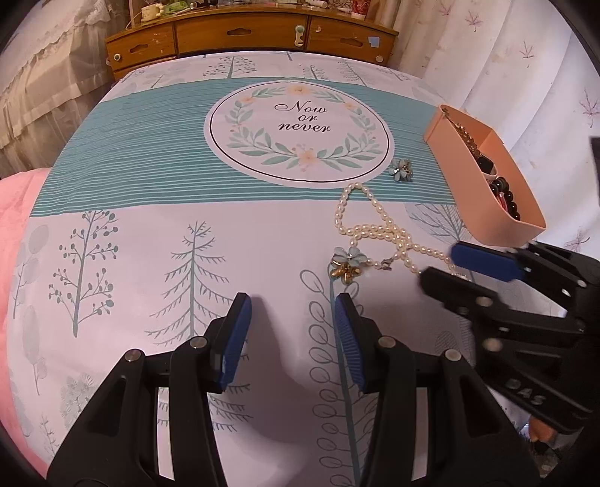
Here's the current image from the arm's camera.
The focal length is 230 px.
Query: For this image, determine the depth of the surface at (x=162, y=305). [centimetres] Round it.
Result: 12
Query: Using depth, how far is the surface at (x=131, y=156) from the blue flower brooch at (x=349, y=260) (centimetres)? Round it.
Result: 22
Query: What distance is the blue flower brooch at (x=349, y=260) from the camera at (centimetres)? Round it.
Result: 15
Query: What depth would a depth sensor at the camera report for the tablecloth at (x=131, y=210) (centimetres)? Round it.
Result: 15
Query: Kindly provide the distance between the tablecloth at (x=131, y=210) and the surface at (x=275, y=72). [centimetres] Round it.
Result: 28
